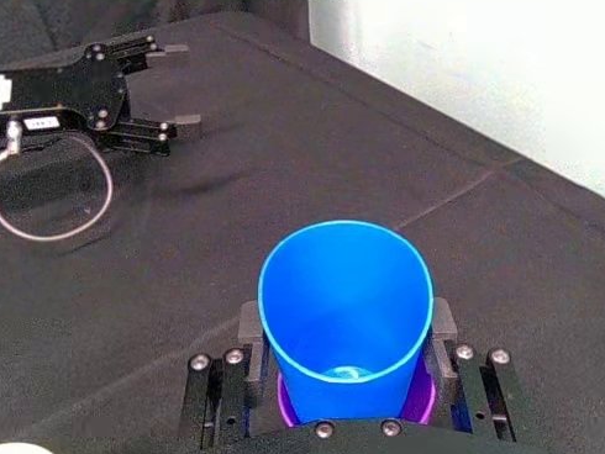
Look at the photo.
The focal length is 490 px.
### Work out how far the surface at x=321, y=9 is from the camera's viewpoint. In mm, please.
1118 mm

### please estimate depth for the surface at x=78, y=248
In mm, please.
391 mm

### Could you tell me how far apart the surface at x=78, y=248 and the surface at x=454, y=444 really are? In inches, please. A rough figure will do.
14 in

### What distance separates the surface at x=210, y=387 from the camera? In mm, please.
158 mm

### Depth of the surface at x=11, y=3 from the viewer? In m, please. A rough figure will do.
0.66 m

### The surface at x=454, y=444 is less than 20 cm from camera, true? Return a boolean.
True

